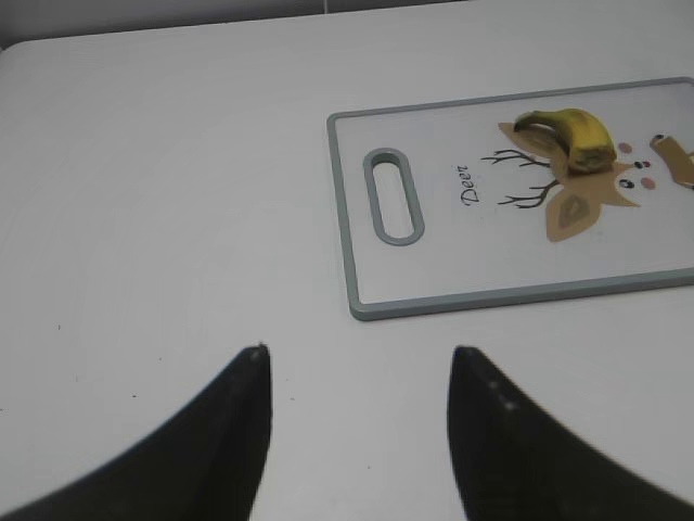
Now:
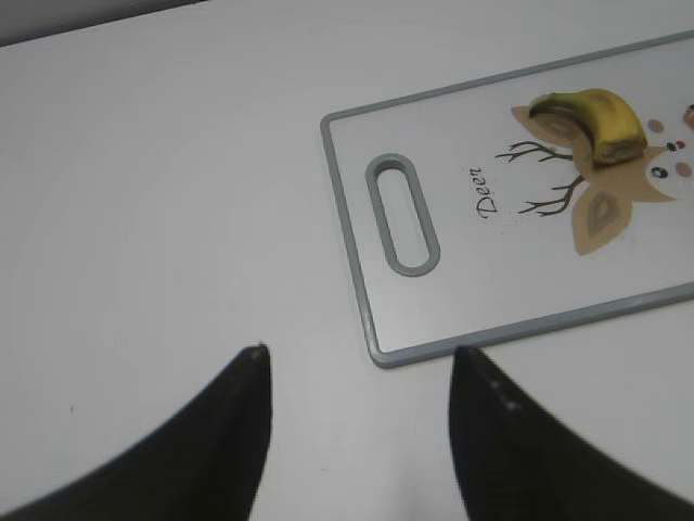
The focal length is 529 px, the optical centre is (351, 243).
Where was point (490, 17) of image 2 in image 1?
[485, 56]
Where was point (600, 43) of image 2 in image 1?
[579, 83]
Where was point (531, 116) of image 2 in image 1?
[515, 131]
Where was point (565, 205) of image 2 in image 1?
[540, 201]
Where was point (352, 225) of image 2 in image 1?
[347, 201]
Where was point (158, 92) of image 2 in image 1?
[183, 84]
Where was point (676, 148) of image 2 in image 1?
[642, 166]
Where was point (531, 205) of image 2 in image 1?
[510, 199]
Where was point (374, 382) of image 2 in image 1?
[352, 331]
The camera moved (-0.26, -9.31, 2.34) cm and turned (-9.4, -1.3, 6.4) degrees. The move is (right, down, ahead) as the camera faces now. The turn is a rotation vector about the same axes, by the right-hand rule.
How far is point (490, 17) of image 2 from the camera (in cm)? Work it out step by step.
Same point in image 1: (485, 56)
Lens distortion: small
With the camera's turn undone = (485, 56) rotated by (9.4, 1.3, -6.4) degrees = (480, -66)
Shift in y = -66 − 17 = -83 px
Pixels from centre = -66 − 243 = -309 px
Depth = (focal length × move down − pixels from centre × move ahead) ÷ shift = (529 × (-9.31) − (-309) × 2.34) ÷ (-83) = (-4924.99 − (-723.06)) ÷ (-83) = -4201.93 ÷ (-83) = 50.6 cm
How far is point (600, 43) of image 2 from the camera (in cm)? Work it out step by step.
Same point in image 1: (579, 83)
Lens distortion: small
With the camera's turn undone = (579, 83) rotated by (9.4, 1.3, -6.4) degrees = (584, -48)
Shift in y = -48 − 43 = -91 px
Pixels from centre = -48 − 243 = -291 px
Depth = (focal length × move down − pixels from centre × move ahead) ÷ shift = (529 × (-9.31) − (-291) × 2.34) ÷ (-91) = (-4924.99 − (-680.94)) ÷ (-91) = -4244.05 ÷ (-91) = 46.6 cm
